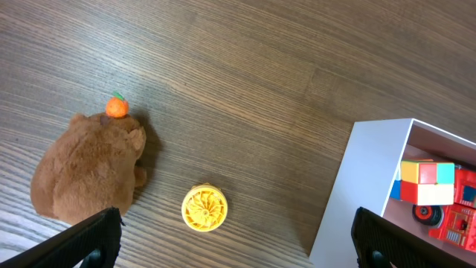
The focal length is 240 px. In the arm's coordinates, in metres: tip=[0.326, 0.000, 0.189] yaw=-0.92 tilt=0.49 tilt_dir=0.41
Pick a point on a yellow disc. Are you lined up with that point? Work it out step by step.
Yellow disc: pixel (204, 204)
Where the gripper would land: (216, 165)
Gap right in the image ≈ -0.014 m
Gap up in the image ≈ -0.041 m
Image right, in the arm's axes = (cos(yaw), sin(yaw)) = (cos(-0.92), sin(-0.92)) = (0.606, -0.796)
Image up, in the arm's axes = (-sin(yaw), cos(yaw)) = (0.796, 0.606)
Move = gap right × image right + gap up × image up = -0.014 × (0.606, -0.796) + (-0.041) × (0.796, 0.606) = (-0.041, -0.014) m
New position = tip + move = (0.326, 0.000) + (-0.041, -0.014) = (0.285, -0.014) m
Distance to move = √((-0.041)² + (-0.014)²) = 0.043 m
Lined up (within 0.02 m)? 0.043 ≥ 0.02, so no
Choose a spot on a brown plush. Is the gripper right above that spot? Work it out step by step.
Brown plush: pixel (88, 175)
Where the gripper would land: (216, 165)
Gap right in the image ≈ -0.109 m
Gap up in the image ≈ 0.001 m
Image right, in the arm's axes = (cos(yaw), sin(yaw)) = (cos(-0.92), sin(-0.92)) = (0.606, -0.796)
Image up, in the arm's axes = (-sin(yaw), cos(yaw)) = (0.796, 0.606)
Move = gap right × image right + gap up × image up = -0.109 × (0.606, -0.796) + 0.001 × (0.796, 0.606) = (-0.065, 0.087) m
New position = tip + move = (0.326, 0.000) + (-0.065, 0.087) = (0.261, 0.087) m
Distance to move = √((-0.065)² + 0.087²) = 0.109 m
Lined up (within 0.02 m)? 0.109 ≥ 0.02, so no
